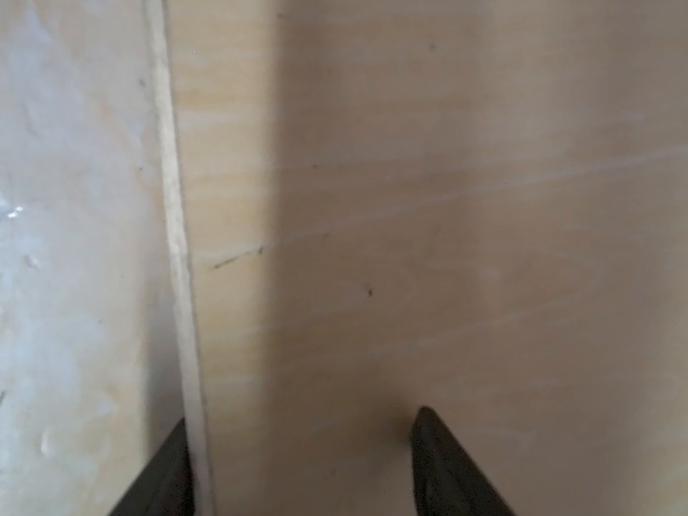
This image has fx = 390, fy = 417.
The pale wooden board @ (x=511, y=91) is positioned to the gripper's right.
In tool coordinates, the vertical delta from the gripper's pointing axis to the pale wooden board @ (x=511, y=91) is 2.8 inches up.
Depth-wise, along the approach, the pale wooden board @ (x=511, y=91) lies in front of the fingers by 1.6 inches.
